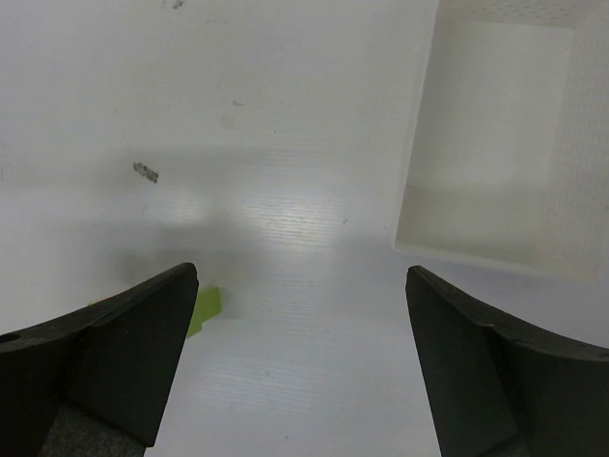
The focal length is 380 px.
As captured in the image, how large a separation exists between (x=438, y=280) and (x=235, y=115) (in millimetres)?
289

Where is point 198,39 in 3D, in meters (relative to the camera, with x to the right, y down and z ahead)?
(-0.103, -0.184, 0.366)

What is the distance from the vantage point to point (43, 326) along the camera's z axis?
8.7 centimetres

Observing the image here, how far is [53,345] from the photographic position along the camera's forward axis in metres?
0.072

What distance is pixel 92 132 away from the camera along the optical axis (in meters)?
0.392

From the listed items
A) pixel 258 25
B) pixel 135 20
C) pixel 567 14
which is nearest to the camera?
pixel 567 14

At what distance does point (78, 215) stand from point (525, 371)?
0.433m

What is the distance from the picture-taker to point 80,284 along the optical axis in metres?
0.399

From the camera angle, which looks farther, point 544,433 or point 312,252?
point 312,252

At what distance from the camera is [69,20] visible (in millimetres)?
395

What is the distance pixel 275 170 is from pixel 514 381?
30.3cm

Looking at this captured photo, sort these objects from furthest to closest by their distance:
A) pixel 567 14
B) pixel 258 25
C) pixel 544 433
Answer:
1. pixel 258 25
2. pixel 567 14
3. pixel 544 433

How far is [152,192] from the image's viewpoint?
0.380 metres

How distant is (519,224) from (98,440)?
1.056 feet

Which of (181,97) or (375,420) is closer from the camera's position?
(375,420)

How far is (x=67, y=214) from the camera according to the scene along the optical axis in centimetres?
40.1

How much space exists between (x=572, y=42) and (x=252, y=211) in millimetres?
305

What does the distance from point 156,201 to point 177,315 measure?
0.899 feet

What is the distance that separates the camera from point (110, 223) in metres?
0.390

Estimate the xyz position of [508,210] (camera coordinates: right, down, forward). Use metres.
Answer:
(0.171, -0.015, 0.311)

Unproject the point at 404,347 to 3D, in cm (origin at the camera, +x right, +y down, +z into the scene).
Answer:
(8.9, 10.5, 33.2)

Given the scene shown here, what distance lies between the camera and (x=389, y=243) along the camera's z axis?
0.333 metres

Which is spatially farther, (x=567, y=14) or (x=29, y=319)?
(x=29, y=319)
